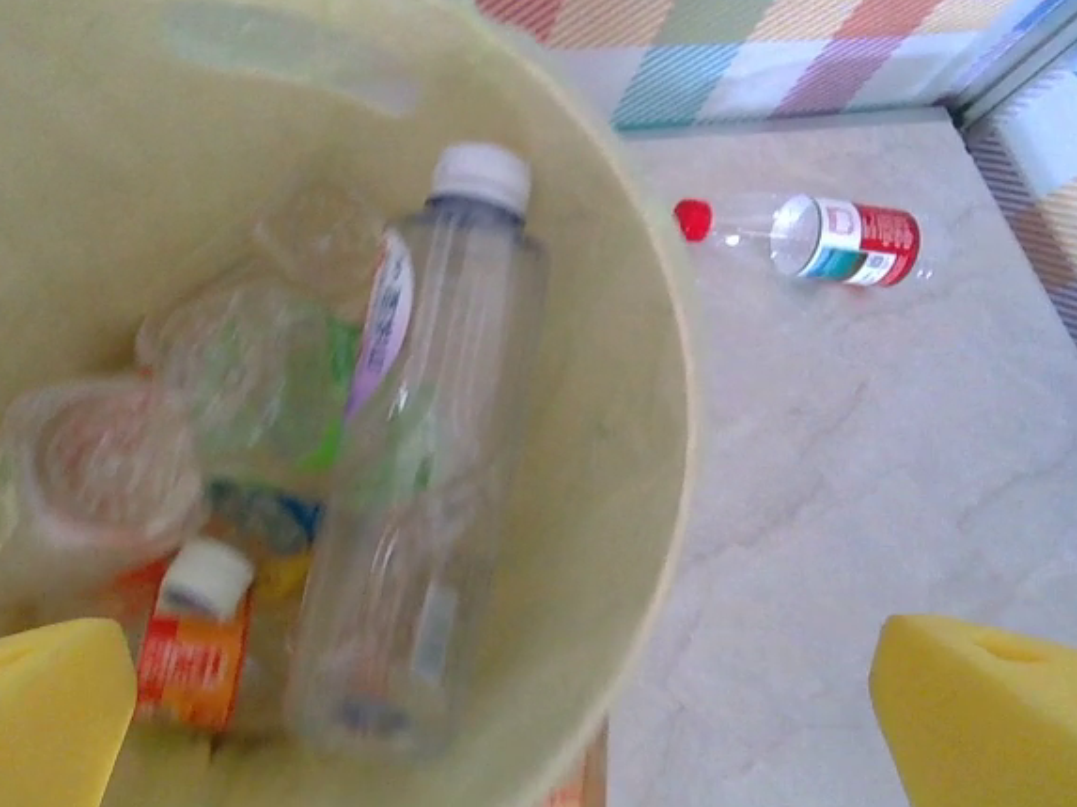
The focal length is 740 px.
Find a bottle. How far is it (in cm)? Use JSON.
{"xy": [406, 542], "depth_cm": 21.6}
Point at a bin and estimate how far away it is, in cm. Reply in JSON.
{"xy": [123, 83], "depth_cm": 25.2}
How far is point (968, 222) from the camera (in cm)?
68.6
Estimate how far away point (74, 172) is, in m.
0.27
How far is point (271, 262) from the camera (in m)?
0.26
